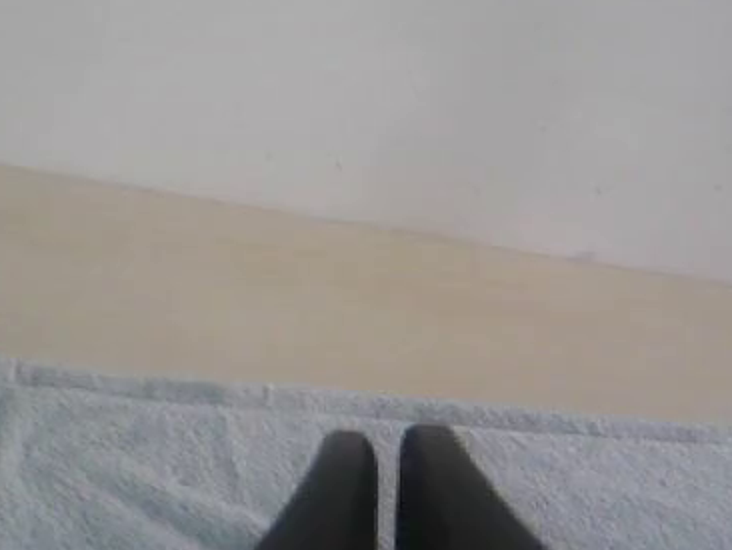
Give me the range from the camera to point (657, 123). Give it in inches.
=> 29.1 in
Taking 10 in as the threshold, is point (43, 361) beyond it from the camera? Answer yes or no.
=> Yes
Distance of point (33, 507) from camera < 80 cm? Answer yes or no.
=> Yes
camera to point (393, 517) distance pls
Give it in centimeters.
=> 11.0 cm
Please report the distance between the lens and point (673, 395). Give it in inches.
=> 26.0 in
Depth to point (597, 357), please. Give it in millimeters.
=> 676 mm
